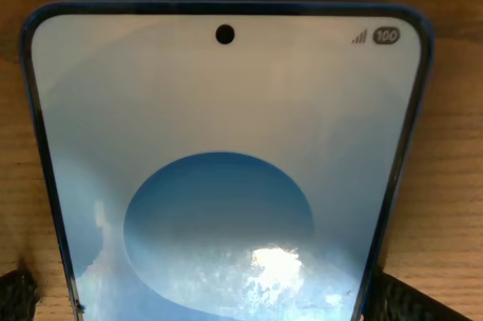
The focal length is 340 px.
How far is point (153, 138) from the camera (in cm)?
7.0
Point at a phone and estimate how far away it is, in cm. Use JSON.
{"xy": [224, 109], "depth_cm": 6.7}
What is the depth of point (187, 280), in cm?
8.5
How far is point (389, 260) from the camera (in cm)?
9.2
